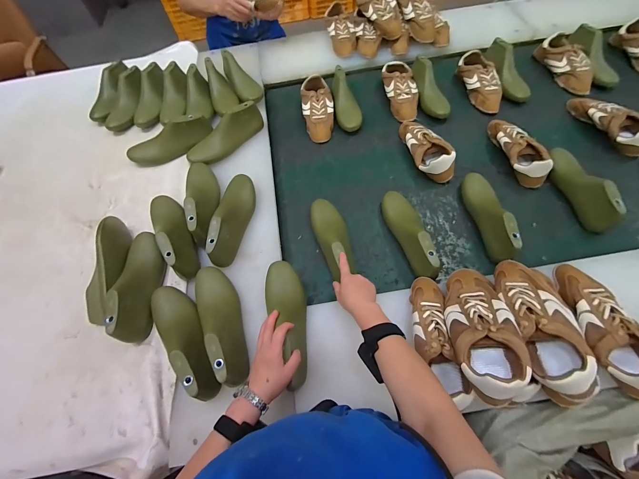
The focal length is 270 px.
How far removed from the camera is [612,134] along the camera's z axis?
0.781 meters

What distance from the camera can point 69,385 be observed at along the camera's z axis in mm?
560

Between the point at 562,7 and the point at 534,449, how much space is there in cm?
150.1

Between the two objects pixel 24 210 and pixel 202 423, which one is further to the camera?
pixel 24 210

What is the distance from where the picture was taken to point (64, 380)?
0.563m

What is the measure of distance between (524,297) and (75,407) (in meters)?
0.894

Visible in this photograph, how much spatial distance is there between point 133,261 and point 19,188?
1.660 feet

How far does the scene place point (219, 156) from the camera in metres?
0.815

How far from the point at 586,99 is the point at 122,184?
1.426 metres

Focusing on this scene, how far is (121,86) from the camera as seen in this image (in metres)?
0.932

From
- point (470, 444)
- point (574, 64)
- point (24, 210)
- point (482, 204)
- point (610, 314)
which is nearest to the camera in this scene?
point (470, 444)

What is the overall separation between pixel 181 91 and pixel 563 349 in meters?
1.198

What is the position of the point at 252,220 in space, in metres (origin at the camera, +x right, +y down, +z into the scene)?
(-0.176, -0.051, 0.719)

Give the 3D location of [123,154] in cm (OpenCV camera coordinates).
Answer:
(-61.1, -26.5, 85.5)

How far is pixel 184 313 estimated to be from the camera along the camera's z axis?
0.583 meters

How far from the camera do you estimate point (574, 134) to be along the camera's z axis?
84.5 cm

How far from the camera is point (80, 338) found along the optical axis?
0.616 meters

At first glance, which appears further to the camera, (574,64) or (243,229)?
(574,64)

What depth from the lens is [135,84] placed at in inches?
36.72

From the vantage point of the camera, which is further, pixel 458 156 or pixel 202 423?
pixel 458 156

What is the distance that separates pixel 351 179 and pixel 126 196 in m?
0.650

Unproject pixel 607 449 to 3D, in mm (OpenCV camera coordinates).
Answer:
(562, 410, 534)

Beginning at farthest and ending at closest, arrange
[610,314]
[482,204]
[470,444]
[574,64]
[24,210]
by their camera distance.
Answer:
[574,64]
[24,210]
[482,204]
[610,314]
[470,444]
